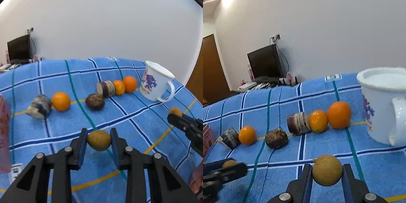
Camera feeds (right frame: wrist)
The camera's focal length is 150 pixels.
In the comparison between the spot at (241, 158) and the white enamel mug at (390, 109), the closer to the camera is the white enamel mug at (390, 109).
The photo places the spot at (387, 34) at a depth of 88.1cm.
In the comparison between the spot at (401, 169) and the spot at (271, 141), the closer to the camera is the spot at (401, 169).
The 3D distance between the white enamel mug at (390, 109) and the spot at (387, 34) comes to 100.8cm.
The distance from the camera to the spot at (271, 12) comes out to 165.6cm.
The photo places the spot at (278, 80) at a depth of 184.2cm.
